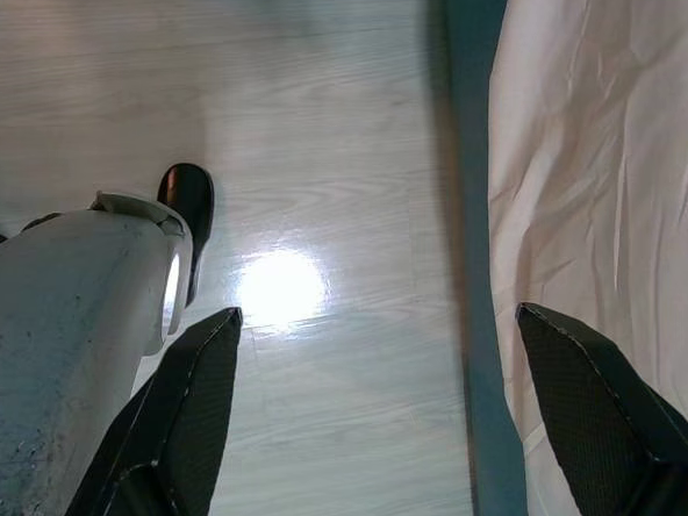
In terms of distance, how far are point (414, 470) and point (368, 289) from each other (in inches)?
13.49

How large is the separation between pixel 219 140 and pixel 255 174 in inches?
2.42

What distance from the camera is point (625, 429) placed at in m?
0.074

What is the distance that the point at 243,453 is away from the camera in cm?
71.6

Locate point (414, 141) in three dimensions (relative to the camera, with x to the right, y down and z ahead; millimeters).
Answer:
(96, -160, 642)

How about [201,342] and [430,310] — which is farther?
[430,310]

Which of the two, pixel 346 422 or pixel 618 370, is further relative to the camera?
pixel 346 422

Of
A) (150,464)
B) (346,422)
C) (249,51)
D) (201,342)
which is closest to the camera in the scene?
(150,464)

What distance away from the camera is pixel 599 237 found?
32.0cm

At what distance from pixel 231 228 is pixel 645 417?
58.4cm

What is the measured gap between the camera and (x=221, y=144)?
0.583 metres

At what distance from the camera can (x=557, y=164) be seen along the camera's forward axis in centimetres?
35.2

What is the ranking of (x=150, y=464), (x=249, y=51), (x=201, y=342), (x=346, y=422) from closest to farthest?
(x=150, y=464)
(x=201, y=342)
(x=249, y=51)
(x=346, y=422)

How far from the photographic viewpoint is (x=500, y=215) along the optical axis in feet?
1.330

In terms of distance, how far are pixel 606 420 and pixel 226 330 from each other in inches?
2.83

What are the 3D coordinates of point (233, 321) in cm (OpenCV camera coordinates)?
(-2.5, 1.4, 10.4)

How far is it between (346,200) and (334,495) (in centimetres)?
48.5

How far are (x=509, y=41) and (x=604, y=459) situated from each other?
32.4 centimetres

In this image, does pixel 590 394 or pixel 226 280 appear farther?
pixel 226 280

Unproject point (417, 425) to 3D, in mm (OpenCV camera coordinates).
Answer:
(120, 274, 773)

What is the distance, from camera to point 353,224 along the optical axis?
0.655 m

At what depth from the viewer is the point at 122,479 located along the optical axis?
64mm

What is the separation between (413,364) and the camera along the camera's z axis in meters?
0.736
